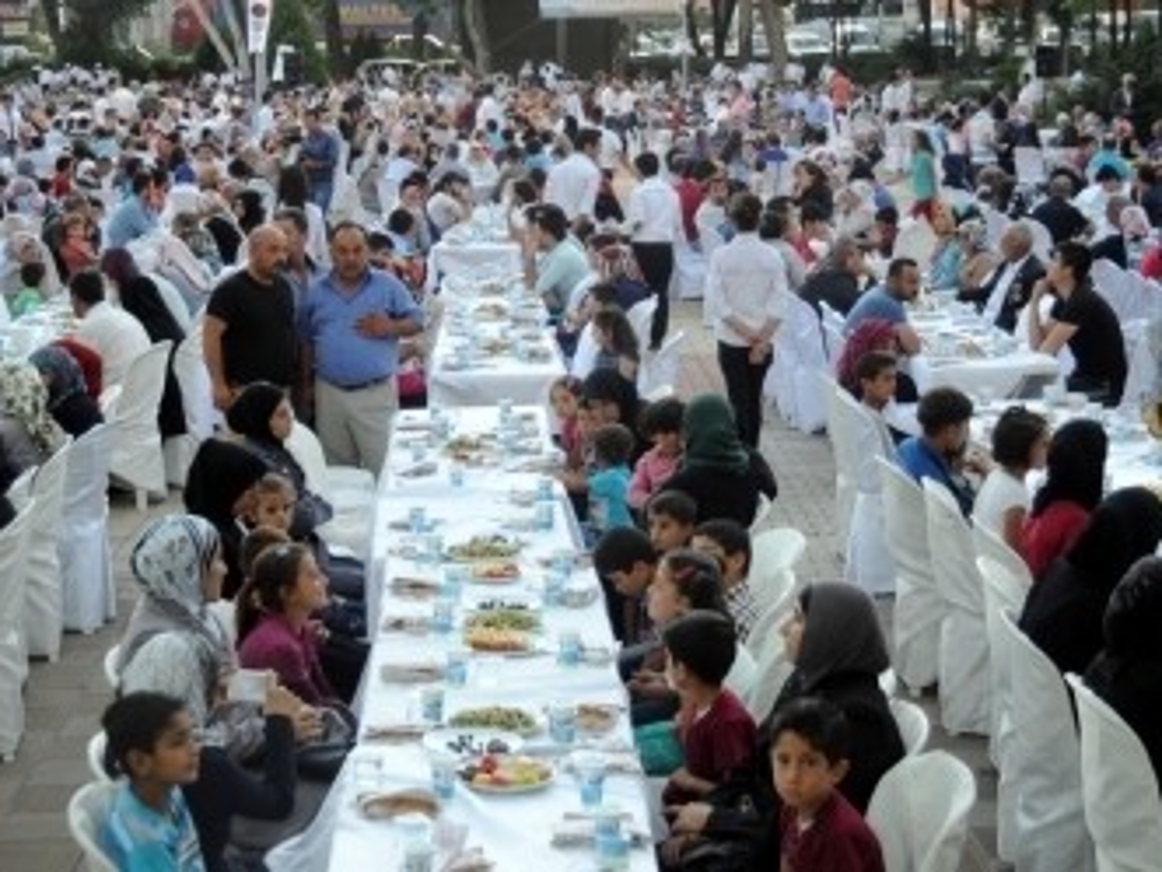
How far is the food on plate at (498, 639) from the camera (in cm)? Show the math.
Edge pixels: (465, 638), (532, 645)
Real span: about 20.3 cm
Span in pixels = sqrt((532 - 465)^2 + (645 - 638)^2) = 67 px
Focal length: about 2710 px
Distance from the camera = focal length * real span / span in pixels = 2710 * 20.3 / 67 = 821.1 cm
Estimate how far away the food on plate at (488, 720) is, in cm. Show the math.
Edge pixels: (450, 717), (540, 727)
Real span: about 24.4 cm
Span in pixels = sqrt((540 - 450)^2 + (727 - 717)^2) = 91 px
Distance from the camera = focal length * real span / span in pixels = 2710 * 24.4 / 91 = 726.6 cm
